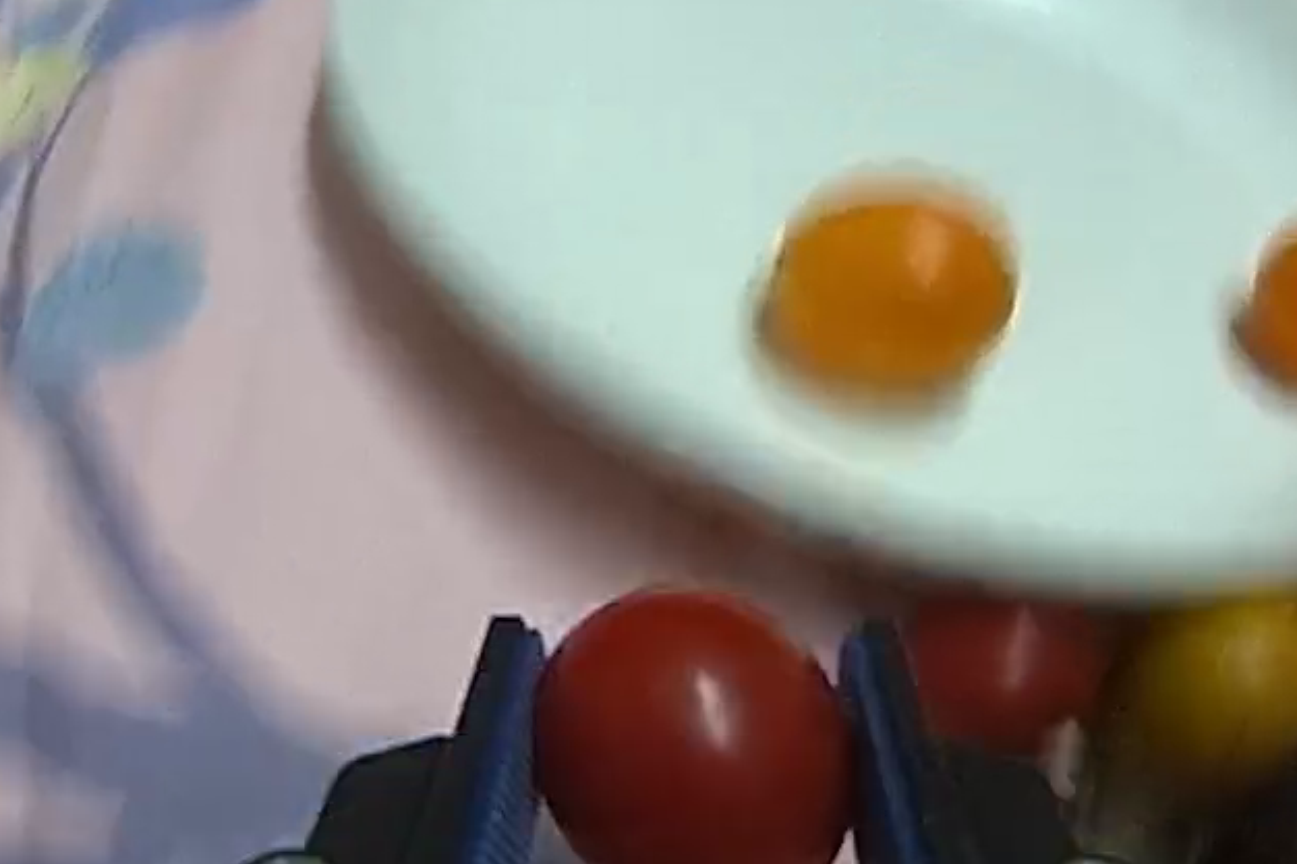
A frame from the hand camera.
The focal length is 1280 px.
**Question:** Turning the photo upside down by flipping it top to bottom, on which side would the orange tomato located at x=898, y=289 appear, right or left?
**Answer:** right

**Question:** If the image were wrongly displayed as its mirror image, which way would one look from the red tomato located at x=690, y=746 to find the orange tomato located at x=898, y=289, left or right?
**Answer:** left

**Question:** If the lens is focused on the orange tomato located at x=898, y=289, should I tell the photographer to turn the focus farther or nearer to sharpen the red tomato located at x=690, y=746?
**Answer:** nearer

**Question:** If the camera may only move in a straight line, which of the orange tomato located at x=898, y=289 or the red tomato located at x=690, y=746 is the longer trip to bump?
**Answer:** the orange tomato

